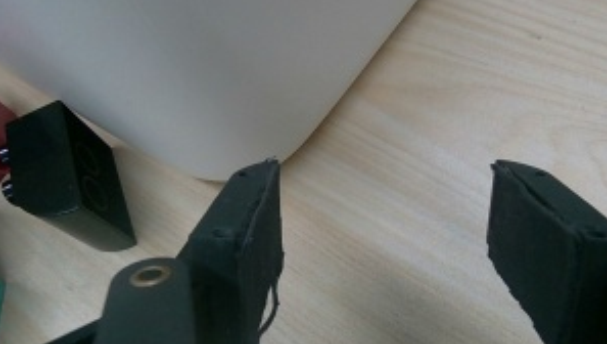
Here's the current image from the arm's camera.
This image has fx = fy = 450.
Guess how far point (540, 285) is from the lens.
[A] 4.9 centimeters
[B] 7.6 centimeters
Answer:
[B] 7.6 centimeters
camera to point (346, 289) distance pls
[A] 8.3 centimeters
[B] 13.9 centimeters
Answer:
[B] 13.9 centimeters
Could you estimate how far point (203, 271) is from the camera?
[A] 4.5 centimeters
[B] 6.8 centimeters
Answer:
[B] 6.8 centimeters
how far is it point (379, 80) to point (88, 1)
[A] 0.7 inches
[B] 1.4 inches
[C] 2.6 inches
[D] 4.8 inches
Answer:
[D] 4.8 inches
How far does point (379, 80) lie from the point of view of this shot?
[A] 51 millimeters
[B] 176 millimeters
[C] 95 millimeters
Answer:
[B] 176 millimeters
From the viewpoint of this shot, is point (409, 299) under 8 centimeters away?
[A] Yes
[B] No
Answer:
[B] No
